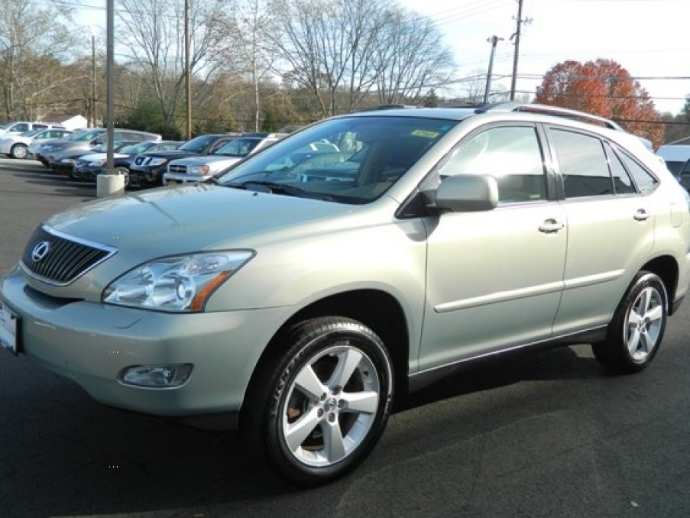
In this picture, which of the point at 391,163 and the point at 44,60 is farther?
the point at 44,60

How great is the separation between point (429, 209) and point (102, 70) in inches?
2982

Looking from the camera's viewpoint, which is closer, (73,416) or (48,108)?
(73,416)

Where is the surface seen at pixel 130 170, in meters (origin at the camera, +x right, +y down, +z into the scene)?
(-5.89, -2.42, 18.41)

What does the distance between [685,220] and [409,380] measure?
2842 mm

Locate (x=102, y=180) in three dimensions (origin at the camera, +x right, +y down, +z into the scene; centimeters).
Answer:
(-536, -173, 1483)

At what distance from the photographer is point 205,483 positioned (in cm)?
304

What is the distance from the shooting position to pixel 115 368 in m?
2.57

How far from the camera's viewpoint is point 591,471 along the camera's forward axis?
329 centimetres

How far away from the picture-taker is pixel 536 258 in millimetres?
3748

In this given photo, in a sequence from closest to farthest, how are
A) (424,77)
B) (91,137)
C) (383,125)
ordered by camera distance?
1. (383,125)
2. (91,137)
3. (424,77)

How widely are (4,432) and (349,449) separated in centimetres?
178

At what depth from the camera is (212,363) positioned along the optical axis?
103 inches

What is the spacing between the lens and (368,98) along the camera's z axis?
204 ft

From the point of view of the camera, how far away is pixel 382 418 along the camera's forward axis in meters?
3.20

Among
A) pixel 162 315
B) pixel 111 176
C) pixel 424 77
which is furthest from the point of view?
pixel 424 77

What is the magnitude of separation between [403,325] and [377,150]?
1073mm

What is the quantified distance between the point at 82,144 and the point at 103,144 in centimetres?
186

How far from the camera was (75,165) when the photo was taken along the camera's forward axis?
19.7 metres

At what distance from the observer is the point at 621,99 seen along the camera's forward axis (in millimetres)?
73980

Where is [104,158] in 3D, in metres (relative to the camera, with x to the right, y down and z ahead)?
(-6.94, -2.90, 19.36)

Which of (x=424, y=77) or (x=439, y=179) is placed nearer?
(x=439, y=179)

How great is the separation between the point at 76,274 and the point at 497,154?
7.56 feet
